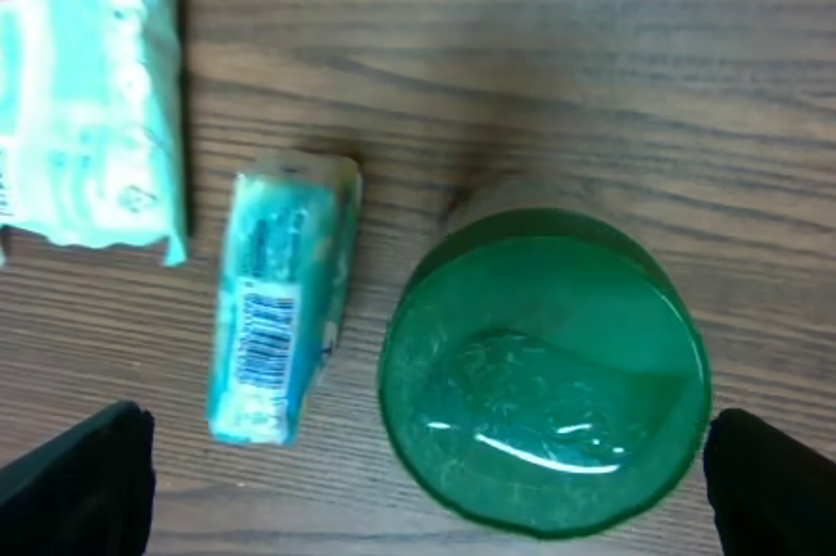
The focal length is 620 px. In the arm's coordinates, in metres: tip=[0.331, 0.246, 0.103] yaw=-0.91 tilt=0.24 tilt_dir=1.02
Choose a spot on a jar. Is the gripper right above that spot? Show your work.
Jar: at (543, 371)
Where the gripper would land: (456, 363)
Gap right in the picture ≈ 0.017 m
Gap up in the picture ≈ -0.001 m
Picture right, in the arm's axes = (cos(yaw), sin(yaw)) = (cos(-0.91), sin(-0.91)) = (0.614, -0.790)
Picture up, in the arm's axes = (-sin(yaw), cos(yaw)) = (0.790, 0.614)
Move = gap right × picture right + gap up × picture up = 0.017 × (0.614, -0.790) + (-0.001) × (0.790, 0.614) = (0.010, -0.014) m
New position = tip + move = (0.331, 0.246) + (0.010, -0.014) = (0.341, 0.232) m
Distance to move = √(0.010² + (-0.014)²) = 0.017 m
Lined up (within 0.02 m)? 0.017 < 0.02, so yes
